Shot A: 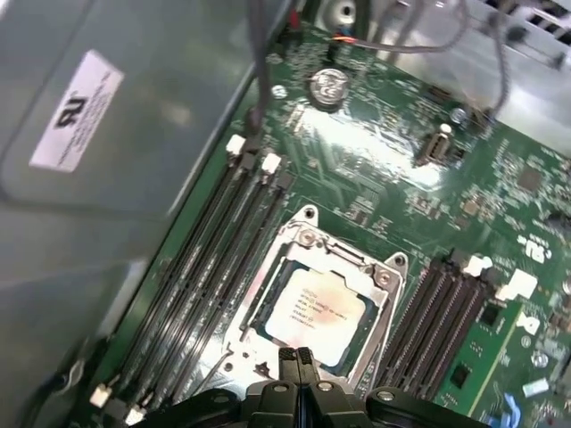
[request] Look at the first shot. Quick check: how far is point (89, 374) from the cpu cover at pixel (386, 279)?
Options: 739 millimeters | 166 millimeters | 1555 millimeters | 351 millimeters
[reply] 166 millimeters
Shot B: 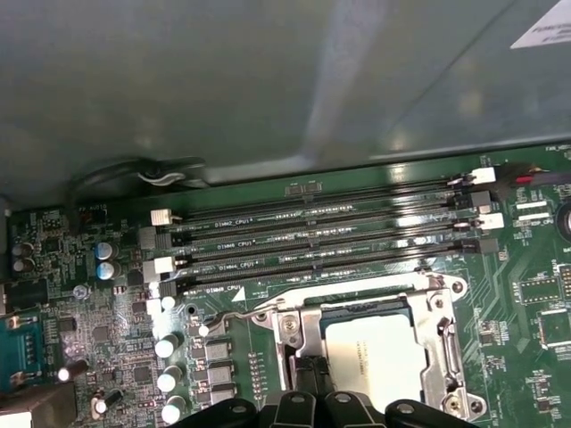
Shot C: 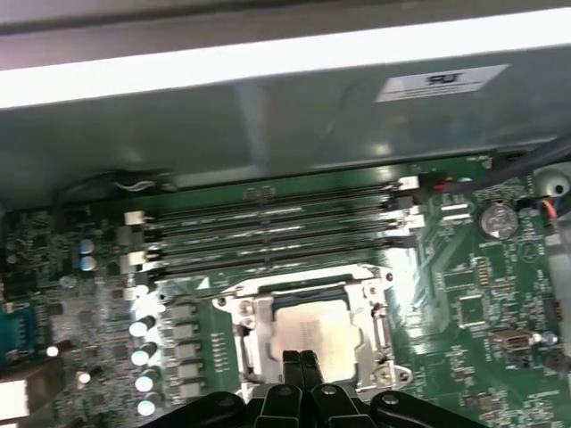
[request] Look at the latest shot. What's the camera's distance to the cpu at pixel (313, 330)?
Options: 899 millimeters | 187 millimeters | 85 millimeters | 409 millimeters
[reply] 187 millimeters
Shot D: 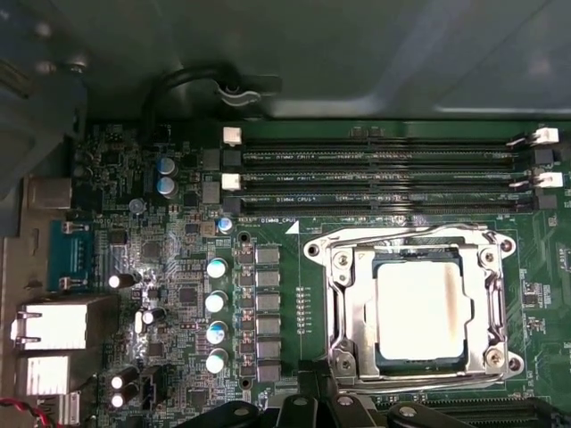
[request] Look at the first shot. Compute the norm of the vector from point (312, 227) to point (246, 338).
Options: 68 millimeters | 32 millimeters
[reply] 68 millimeters
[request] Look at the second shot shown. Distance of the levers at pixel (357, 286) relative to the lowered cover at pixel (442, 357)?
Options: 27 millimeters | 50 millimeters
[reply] 50 millimeters
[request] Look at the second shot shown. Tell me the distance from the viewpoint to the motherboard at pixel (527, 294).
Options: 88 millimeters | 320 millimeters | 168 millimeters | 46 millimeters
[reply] 168 millimeters
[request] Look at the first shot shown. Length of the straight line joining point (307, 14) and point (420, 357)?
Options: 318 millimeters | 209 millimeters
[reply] 209 millimeters
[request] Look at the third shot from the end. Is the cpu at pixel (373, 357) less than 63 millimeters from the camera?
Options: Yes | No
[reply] No
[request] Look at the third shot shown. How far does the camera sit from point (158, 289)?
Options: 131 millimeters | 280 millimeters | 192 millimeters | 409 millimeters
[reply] 192 millimeters
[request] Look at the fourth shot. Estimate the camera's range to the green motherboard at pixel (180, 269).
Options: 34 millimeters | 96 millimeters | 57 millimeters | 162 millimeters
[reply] 162 millimeters
